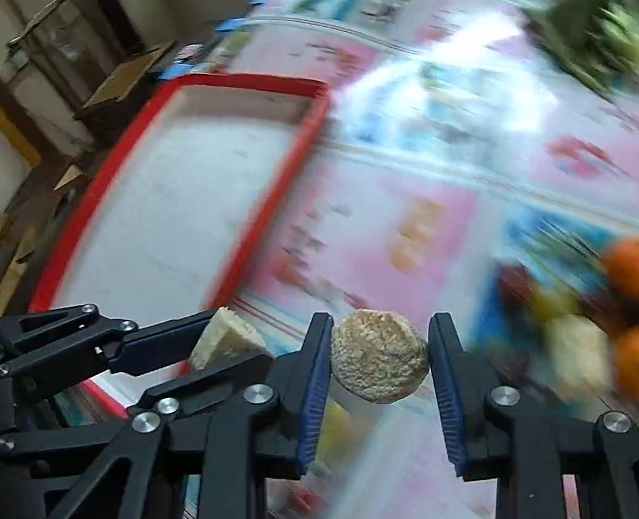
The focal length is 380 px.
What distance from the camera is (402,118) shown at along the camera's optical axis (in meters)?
0.288

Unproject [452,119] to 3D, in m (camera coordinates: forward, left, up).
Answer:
(0.270, -0.103, 0.111)

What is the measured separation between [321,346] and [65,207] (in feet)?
3.884

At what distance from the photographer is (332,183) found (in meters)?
0.276

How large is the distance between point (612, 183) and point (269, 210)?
0.801 feet

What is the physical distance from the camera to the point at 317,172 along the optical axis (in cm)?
28.6

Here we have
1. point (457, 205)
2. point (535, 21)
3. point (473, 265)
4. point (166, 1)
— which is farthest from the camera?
point (166, 1)

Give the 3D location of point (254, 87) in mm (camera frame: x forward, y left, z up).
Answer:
(332, 67, 162)

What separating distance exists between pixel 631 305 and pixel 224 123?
14.21 inches

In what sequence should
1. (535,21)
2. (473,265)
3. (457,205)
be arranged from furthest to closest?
(535,21)
(457,205)
(473,265)

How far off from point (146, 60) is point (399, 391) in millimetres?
1704

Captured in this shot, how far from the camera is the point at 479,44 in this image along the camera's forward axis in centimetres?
30.9

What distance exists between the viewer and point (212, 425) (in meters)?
0.073

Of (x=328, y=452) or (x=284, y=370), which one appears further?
(x=328, y=452)

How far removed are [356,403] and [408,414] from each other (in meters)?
0.029

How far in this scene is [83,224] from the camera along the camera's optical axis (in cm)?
32.0

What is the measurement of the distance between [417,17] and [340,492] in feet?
1.417

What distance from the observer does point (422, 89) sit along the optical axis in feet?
0.975

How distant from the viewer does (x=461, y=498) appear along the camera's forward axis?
153 mm

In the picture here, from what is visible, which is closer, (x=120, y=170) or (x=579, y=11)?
(x=579, y=11)

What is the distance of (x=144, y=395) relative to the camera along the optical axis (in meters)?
0.108

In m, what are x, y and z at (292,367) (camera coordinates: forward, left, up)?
(0.095, 0.007, -0.028)
